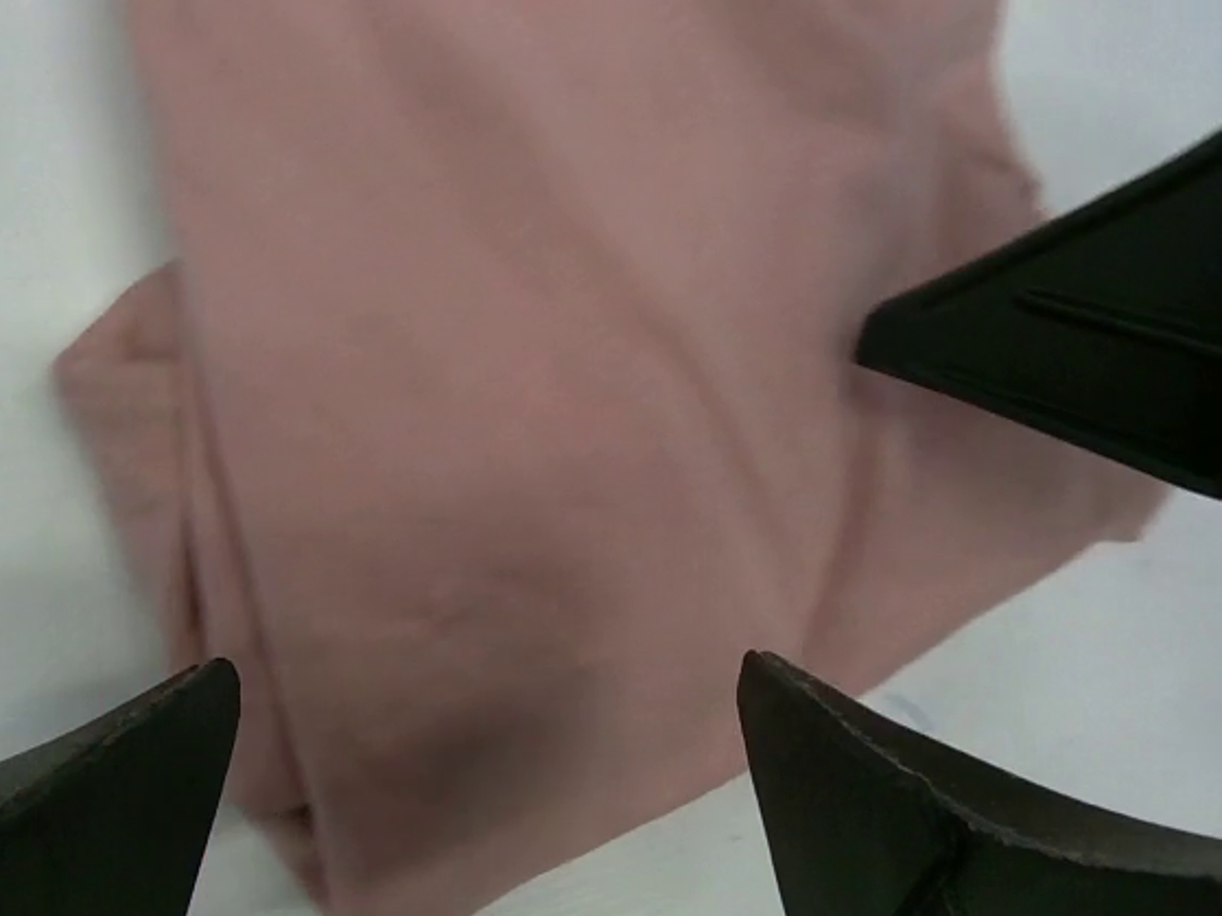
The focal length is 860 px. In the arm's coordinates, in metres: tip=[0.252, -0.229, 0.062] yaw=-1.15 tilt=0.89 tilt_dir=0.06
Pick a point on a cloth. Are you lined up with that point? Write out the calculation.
Cloth: at (486, 431)
Spot straight below the gripper: (426, 641)
Offset right in the picture ≈ 0.014 m
Offset up in the picture ≈ 0.045 m
Picture right, in the arm's axes = (cos(yaw), sin(yaw)) = (cos(-1.15), sin(-1.15)) = (0.408, -0.913)
Picture up, in the arm's axes = (-sin(yaw), cos(yaw)) = (0.913, 0.408)
Move = offset right × picture right + offset up × picture up = 0.014 × (0.408, -0.913) + 0.045 × (0.913, 0.408) = (0.047, 0.006) m
Target = tip + move = (0.252, -0.229) + (0.047, 0.006) = (0.299, -0.223) m
Distance to move = √(0.047² + 0.006²) = 0.047 m
Lined up (within 0.02 m)? 0.047 ≥ 0.02, so no
